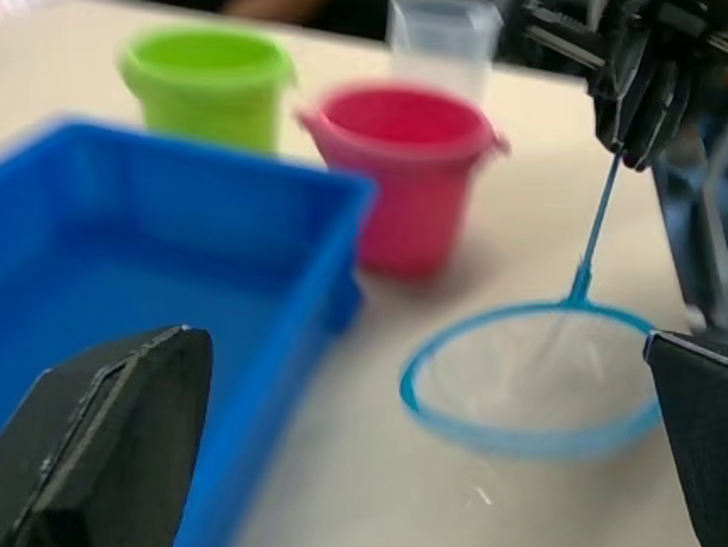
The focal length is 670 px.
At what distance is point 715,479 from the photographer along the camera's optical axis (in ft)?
0.25

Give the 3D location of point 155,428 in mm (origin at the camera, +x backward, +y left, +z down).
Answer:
(-73, 23, 17)

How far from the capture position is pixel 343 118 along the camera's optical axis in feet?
1.44

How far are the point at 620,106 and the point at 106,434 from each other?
0.26 m

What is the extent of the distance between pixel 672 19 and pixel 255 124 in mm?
279

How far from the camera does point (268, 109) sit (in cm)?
46.3

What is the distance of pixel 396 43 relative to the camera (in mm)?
564

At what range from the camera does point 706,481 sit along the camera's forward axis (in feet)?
0.26

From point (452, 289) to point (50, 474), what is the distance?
0.36 m

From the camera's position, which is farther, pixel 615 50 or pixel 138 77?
pixel 138 77

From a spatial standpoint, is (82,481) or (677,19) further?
(677,19)

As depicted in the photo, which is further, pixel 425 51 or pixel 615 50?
pixel 425 51

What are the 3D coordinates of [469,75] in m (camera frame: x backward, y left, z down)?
(-0.557, -0.088, -0.164)

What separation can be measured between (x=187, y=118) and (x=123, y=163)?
0.06 metres

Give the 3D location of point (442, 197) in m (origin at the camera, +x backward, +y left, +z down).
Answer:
(-0.392, -0.046, -0.044)

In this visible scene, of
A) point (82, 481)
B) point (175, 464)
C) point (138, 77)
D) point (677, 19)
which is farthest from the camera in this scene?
point (138, 77)

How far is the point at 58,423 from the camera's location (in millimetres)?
64

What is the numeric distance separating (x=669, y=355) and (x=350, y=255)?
10.04 inches

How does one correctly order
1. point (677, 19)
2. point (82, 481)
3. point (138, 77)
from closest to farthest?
point (82, 481) < point (677, 19) < point (138, 77)

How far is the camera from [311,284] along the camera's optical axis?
282mm

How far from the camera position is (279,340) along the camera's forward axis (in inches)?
9.96

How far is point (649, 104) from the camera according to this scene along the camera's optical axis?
0.896 feet
